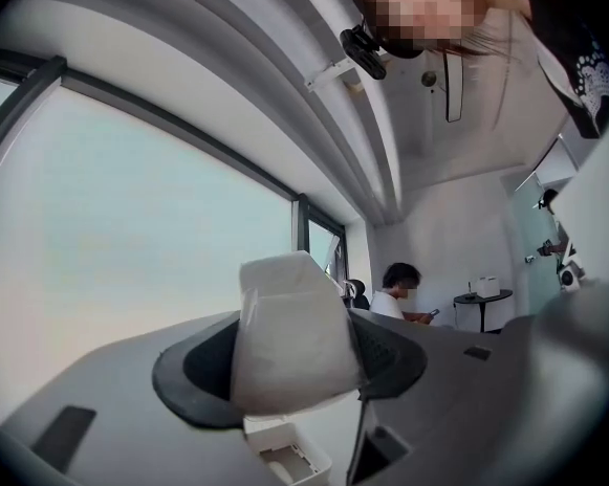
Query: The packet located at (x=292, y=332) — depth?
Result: Roughly 8.7 centimetres from the viewpoint.
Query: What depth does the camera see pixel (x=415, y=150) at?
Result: The camera is 236.1 centimetres from pixel (x=415, y=150).
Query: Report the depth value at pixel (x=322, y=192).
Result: Close to 117.3 centimetres.
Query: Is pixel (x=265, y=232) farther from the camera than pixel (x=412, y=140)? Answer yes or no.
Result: no
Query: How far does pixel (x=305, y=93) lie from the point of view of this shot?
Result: 61.7 centimetres.
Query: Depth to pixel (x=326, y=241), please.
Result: It's roughly 181.1 centimetres from the lens.
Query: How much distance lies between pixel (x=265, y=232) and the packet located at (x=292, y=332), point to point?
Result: Around 89.4 centimetres.
